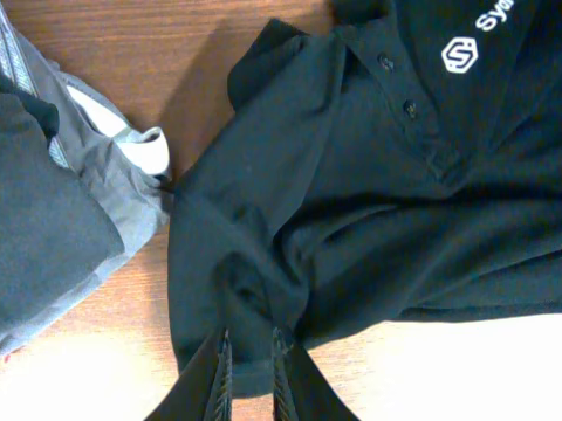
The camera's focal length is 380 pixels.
Question: In the image, to move the tiny white logo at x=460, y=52 to the black fabric at x=403, y=192, is the direction down or up?
Answer: down

Question: Image-space vertical direction of the grey garment at x=125, y=191 relative to the tiny white logo: up or down?
Answer: down

Question: hey, in this photo is the grey garment at x=125, y=191 on the left or right side of the tiny white logo?
Answer: left

Question: If we want the gripper closer to the black fabric at x=403, y=192, do we nudge it right or left?
Answer: right

